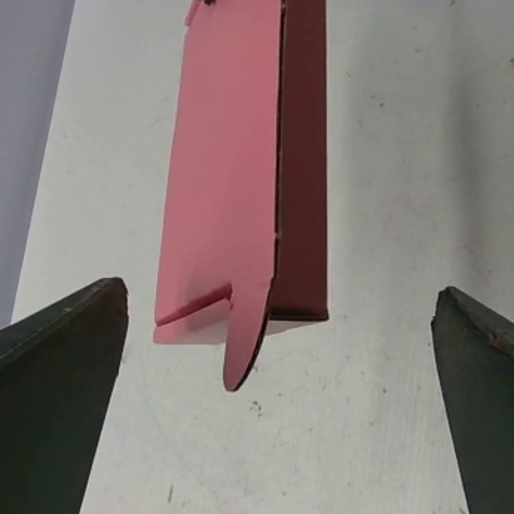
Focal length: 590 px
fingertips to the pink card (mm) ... 15
